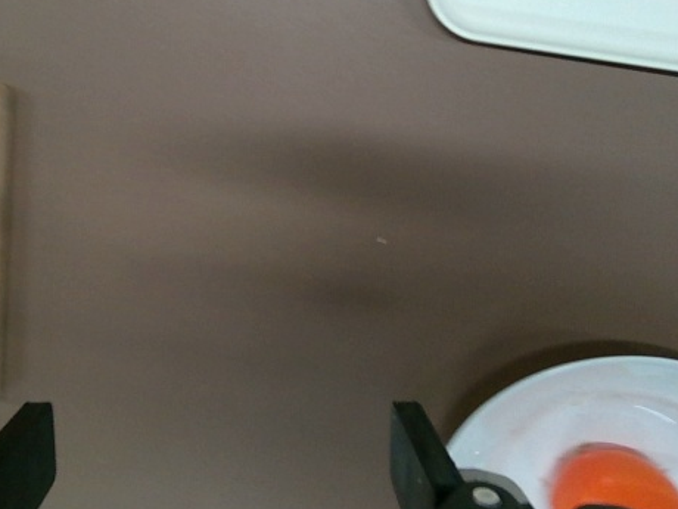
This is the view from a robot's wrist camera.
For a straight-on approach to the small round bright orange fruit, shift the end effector 235 millimetres to the right and 129 millimetres down.
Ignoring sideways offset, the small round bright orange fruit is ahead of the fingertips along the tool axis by 183 millimetres.
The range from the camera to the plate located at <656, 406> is 354 millimetres.
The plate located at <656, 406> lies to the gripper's right.
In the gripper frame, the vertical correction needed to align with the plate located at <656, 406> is 84 millimetres down.
